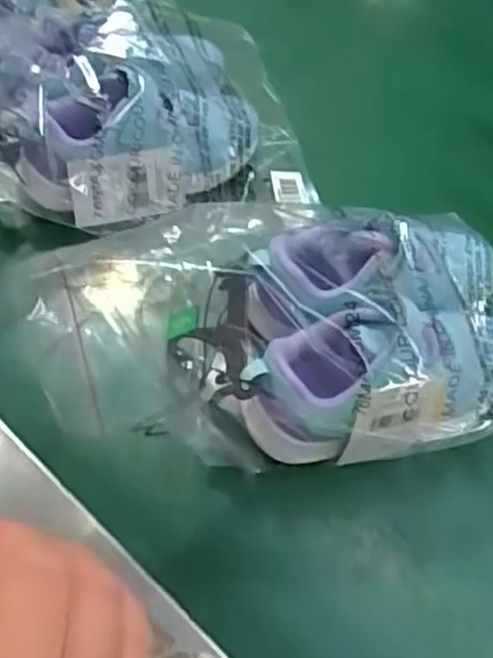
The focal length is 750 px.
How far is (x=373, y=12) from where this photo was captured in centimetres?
75.6

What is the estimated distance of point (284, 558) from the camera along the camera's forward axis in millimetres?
411

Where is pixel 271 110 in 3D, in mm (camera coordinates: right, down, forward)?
(21, -181, 624)

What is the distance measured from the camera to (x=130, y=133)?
1.696ft

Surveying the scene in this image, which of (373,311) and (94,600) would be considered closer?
(94,600)

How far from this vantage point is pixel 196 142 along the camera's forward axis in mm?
550

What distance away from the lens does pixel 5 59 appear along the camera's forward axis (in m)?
0.537

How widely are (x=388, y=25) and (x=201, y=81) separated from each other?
0.283 meters

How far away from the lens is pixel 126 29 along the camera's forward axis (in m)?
0.552

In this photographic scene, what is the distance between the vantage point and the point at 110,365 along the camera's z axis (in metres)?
0.481

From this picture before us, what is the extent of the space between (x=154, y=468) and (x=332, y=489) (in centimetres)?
10.6

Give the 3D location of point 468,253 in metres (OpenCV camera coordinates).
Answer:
(0.144, -0.049, 0.481)

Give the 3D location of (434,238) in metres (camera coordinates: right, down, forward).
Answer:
(0.121, -0.058, 0.480)

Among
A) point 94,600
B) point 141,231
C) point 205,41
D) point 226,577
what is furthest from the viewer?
point 205,41

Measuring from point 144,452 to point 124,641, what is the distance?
0.720 feet

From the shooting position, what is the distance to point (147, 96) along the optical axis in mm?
527

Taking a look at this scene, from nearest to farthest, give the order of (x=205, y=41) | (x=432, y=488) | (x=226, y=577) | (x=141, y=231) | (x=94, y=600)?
(x=94, y=600) < (x=226, y=577) < (x=432, y=488) < (x=141, y=231) < (x=205, y=41)

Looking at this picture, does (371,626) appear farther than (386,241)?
No

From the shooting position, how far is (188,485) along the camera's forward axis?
0.431m

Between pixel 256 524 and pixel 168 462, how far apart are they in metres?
0.063

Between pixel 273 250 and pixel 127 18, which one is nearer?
pixel 273 250

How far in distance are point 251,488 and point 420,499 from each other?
10.4cm

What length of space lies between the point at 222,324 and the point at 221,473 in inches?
3.53
